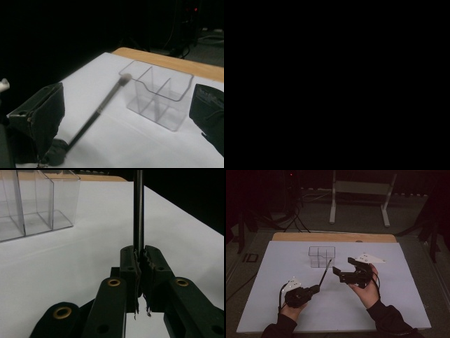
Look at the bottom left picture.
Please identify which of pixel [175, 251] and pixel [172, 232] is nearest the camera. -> pixel [175, 251]
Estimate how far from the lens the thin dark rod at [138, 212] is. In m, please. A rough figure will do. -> approx. 0.09 metres
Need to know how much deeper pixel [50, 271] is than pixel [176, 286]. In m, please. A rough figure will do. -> approx. 0.14 metres
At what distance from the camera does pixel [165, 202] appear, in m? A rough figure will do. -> approx. 0.52 metres
